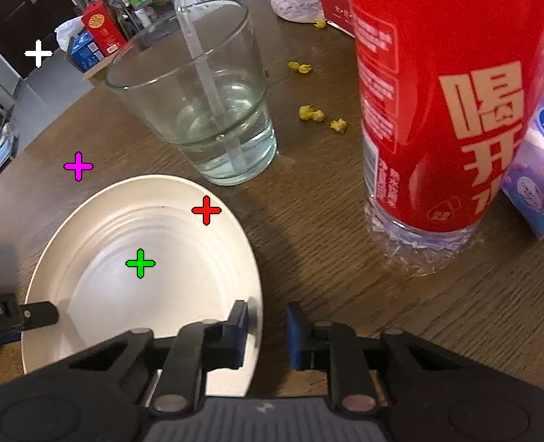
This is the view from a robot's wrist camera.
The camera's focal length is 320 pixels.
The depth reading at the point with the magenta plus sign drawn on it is 0.29 m.
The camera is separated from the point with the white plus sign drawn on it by 3.06 m.
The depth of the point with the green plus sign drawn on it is 0.21 m.
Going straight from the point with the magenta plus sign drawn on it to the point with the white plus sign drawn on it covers 4.66 m.
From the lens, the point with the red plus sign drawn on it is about 0.20 m away.
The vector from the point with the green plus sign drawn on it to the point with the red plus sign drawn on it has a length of 0.06 m.
